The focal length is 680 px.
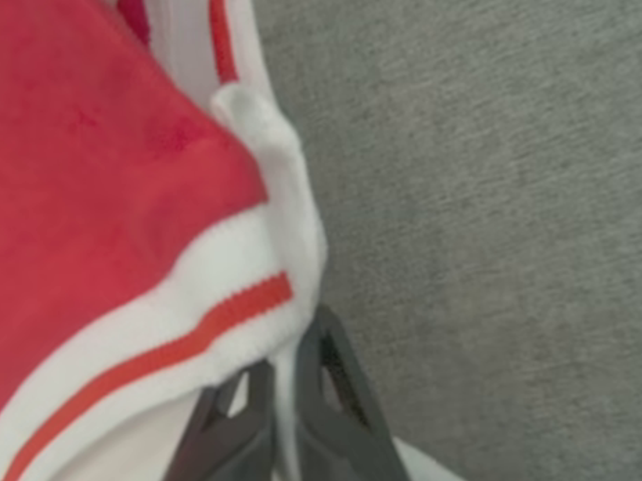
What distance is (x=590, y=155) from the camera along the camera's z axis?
11.7cm

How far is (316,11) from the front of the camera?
13.0 cm

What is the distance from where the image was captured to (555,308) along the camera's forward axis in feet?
0.383

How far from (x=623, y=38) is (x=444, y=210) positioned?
40mm

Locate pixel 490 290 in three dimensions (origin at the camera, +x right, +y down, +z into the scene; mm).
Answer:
(29, 9, 119)

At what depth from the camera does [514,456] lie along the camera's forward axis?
11.7 centimetres

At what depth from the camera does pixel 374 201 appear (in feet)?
0.408

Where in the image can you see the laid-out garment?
[39,232]

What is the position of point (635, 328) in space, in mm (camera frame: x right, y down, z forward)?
(51, 14, 114)

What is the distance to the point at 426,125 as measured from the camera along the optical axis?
4.86 inches

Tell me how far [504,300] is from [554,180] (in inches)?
0.85

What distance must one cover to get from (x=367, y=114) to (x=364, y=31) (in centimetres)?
1.5

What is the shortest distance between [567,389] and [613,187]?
0.111 ft

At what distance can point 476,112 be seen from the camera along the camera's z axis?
122 mm

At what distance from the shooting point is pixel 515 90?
0.395 feet
